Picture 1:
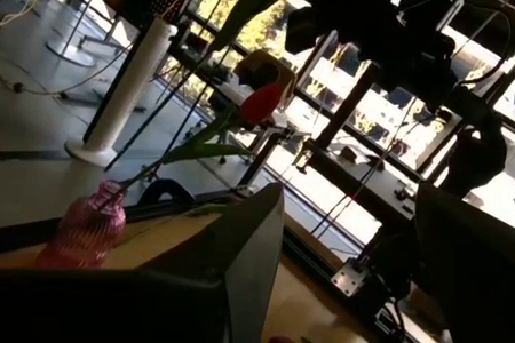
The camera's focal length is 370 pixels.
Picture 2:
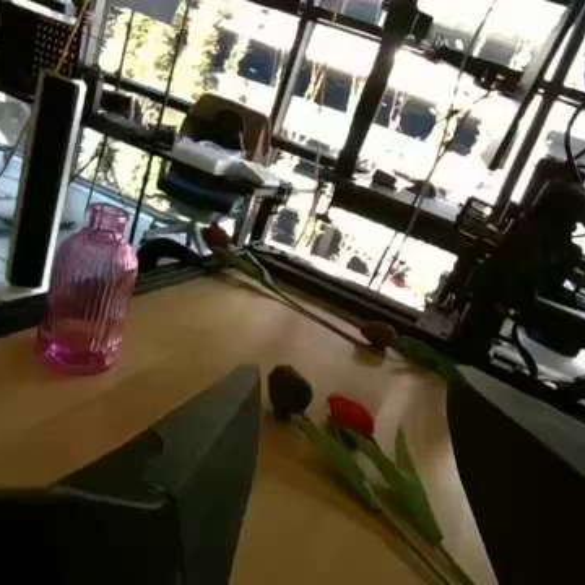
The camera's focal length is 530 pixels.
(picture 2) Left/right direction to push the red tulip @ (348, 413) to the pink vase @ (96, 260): left.
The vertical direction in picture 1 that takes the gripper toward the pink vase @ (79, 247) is down.
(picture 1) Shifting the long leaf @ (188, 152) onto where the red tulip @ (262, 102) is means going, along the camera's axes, 7.6 centimetres right, 4.7 centimetres up and 2.2 centimetres back.
